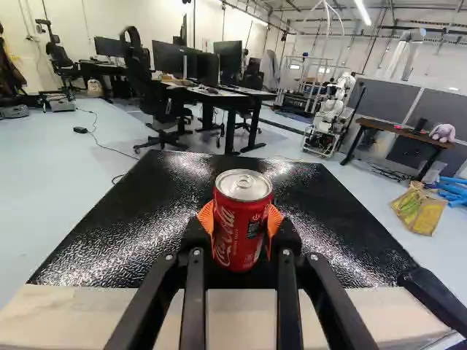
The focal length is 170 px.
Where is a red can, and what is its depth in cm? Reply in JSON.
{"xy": [242, 225], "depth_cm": 15.6}
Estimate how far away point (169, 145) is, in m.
2.45
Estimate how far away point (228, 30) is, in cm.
583.5
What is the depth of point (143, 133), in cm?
266.6
